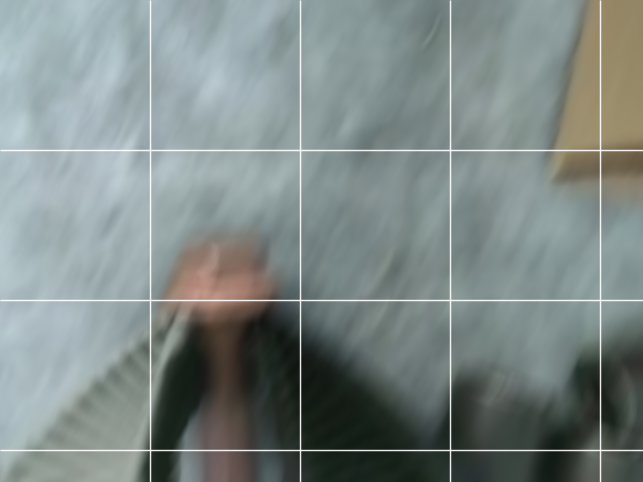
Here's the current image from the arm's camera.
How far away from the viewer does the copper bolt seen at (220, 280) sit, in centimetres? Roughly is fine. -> 10
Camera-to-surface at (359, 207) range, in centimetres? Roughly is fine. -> 13
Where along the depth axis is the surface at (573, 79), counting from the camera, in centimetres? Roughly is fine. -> 13
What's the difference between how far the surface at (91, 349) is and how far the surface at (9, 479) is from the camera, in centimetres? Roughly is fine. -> 4
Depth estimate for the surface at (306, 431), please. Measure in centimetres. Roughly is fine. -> 9
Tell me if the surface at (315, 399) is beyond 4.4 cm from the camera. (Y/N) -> Y
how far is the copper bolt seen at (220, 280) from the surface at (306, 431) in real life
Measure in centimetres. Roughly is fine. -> 3
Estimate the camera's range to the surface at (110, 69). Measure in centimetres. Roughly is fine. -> 12
